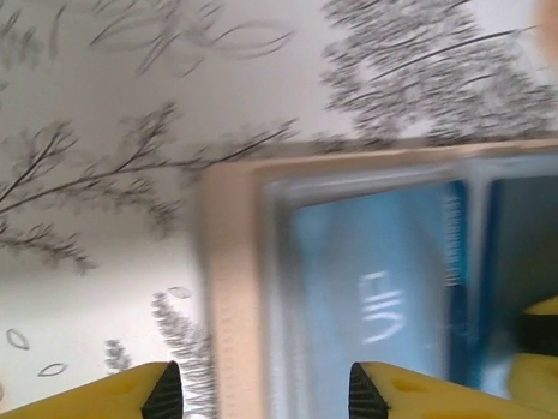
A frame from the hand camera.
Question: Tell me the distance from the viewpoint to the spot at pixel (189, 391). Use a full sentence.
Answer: From the viewpoint of this photo, the spot at pixel (189, 391) is 13.4 centimeters away.

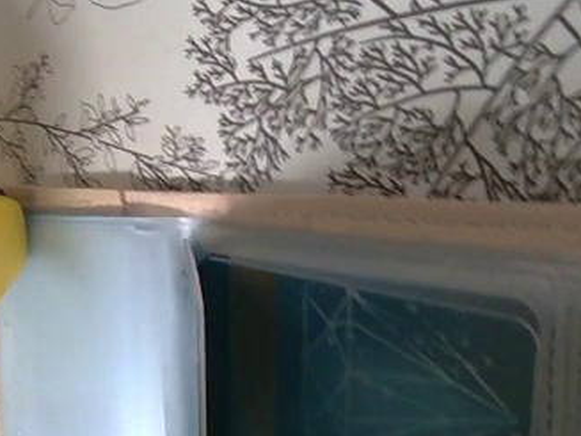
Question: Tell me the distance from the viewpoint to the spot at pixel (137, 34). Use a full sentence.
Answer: From the viewpoint of this photo, the spot at pixel (137, 34) is 13.2 centimeters away.

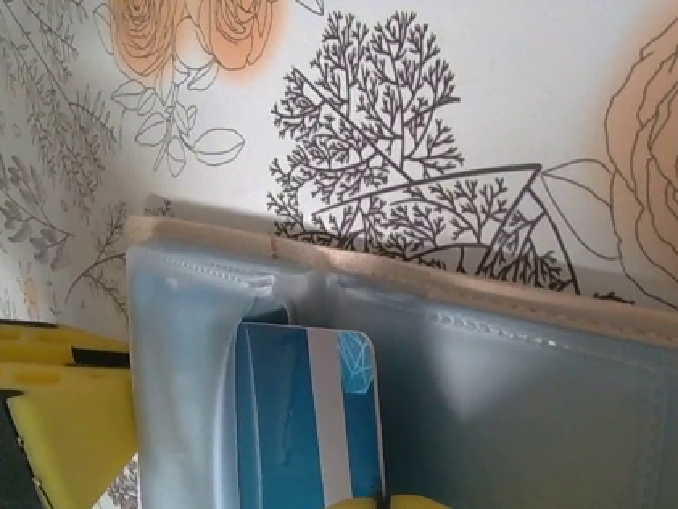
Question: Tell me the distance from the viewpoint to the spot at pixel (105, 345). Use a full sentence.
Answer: From the viewpoint of this photo, the spot at pixel (105, 345) is 18.3 centimeters away.

